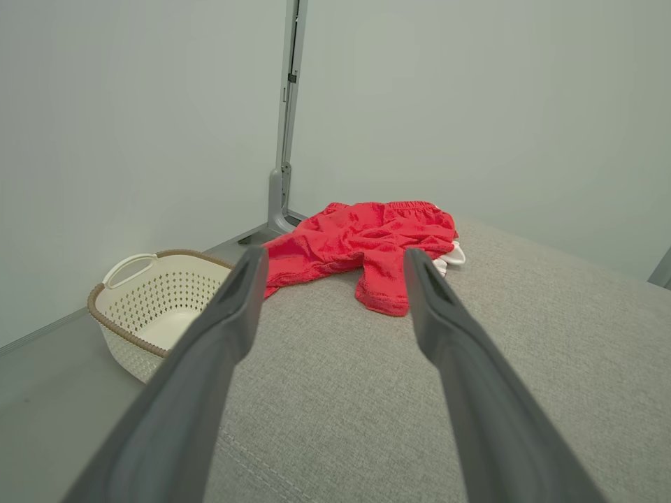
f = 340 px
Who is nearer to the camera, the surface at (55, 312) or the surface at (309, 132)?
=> The surface at (55, 312)
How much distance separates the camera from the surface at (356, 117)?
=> 90.6 centimetres
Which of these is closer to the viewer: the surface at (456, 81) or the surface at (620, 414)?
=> The surface at (620, 414)
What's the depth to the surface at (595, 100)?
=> 65.6 centimetres
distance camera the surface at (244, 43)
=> 70.6 centimetres
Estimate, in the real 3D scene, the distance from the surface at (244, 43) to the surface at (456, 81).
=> 47.3 centimetres
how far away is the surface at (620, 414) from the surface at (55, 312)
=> 76.4 centimetres
